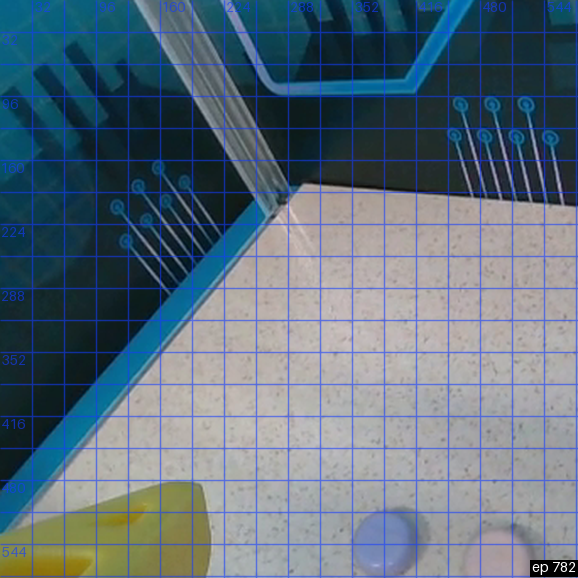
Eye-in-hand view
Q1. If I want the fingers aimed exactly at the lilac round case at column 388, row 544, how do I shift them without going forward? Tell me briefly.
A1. About 0.2 inches left and 12.9 inches down.

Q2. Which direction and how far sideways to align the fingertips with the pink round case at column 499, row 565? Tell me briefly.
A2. 2.9 inches right, roughly.

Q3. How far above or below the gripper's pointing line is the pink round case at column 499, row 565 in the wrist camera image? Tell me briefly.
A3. 12.2 inches down in the tool frame.

